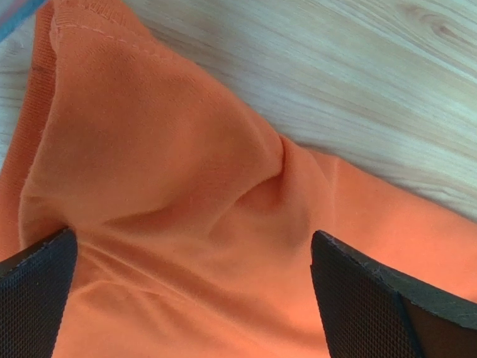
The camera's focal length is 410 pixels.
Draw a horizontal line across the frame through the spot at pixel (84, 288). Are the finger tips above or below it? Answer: Above.
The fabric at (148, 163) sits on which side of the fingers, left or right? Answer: Left.
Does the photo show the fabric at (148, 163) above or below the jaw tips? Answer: Above.
